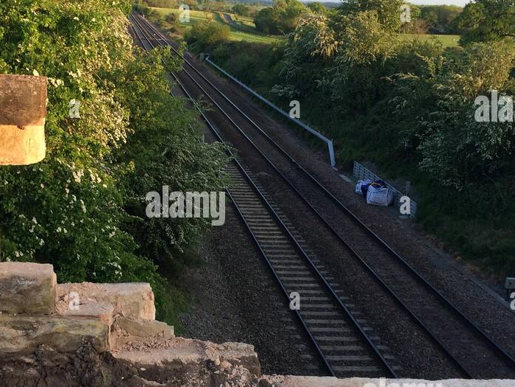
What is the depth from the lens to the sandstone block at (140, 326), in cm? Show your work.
Edges: (113, 325), (174, 331)
True span across the line of sight ≈ 35.7 cm
Apparent span = √((174 - 113)² + (331 - 325)²) = 61 px
Focal length ≈ 740 px
Distance = focal length · true span / apparent span = 740 · 35.7 / 61 = 433.1 cm
